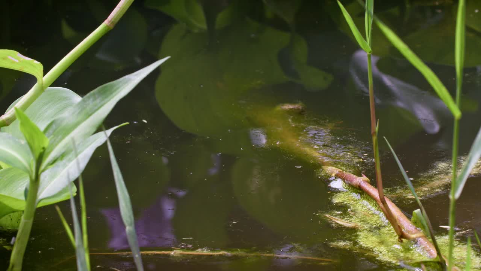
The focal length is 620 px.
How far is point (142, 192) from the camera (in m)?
1.07
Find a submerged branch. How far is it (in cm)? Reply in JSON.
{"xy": [204, 253], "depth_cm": 90.6}
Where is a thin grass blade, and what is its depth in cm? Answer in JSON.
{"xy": [125, 209], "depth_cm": 68.3}
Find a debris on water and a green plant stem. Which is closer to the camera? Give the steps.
Debris on water: pixel (342, 221), depth ≈ 98.4 cm
Green plant stem: pixel (377, 157), depth ≈ 85.1 cm
Comparison: 85.1 < 98.4
Answer: green plant stem
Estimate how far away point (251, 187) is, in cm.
108.7
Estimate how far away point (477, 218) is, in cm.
96.8
